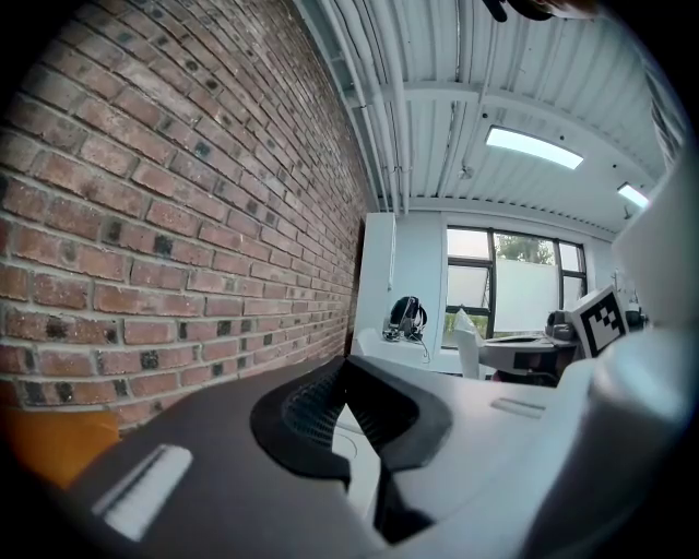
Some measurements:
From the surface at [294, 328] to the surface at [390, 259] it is 1.00 m.
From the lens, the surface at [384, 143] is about 1.25 m away.
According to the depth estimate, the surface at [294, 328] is 0.68 m from the camera.
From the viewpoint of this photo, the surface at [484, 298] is 2.32 m away.
